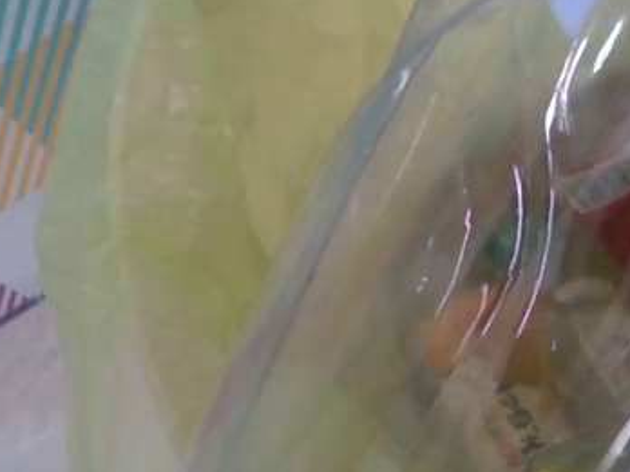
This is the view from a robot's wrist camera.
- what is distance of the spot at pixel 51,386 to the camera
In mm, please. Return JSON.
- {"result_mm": 452}
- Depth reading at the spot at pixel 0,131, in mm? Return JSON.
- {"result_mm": 371}
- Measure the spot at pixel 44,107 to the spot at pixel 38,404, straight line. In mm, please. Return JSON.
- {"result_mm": 191}
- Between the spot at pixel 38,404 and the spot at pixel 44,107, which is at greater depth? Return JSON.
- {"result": "spot at pixel 38,404"}
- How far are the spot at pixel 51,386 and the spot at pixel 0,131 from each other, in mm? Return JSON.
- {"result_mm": 170}
